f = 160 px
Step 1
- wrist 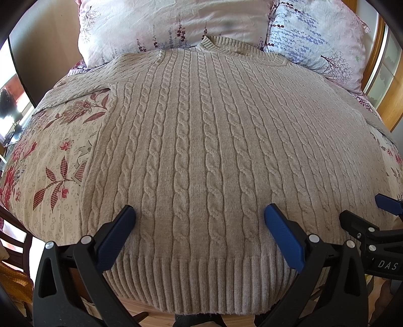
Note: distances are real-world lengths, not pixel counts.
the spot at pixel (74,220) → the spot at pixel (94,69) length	43 centimetres.
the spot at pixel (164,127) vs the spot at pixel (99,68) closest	The spot at pixel (164,127).
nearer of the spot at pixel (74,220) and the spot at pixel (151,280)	The spot at pixel (151,280).
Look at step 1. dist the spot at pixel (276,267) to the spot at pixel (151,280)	9 centimetres.
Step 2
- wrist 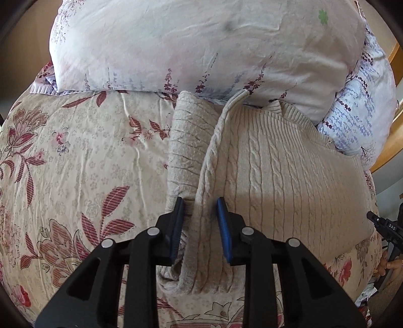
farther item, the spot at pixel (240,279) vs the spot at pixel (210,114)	The spot at pixel (210,114).
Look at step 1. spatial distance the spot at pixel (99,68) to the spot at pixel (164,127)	37 centimetres.
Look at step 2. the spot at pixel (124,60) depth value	12 centimetres.
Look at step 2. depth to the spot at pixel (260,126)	19 centimetres.
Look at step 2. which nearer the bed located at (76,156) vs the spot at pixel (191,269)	The spot at pixel (191,269).
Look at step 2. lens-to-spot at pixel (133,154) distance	14 centimetres.
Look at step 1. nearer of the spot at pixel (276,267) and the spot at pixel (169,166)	The spot at pixel (276,267).
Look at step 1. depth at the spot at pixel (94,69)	30 centimetres.
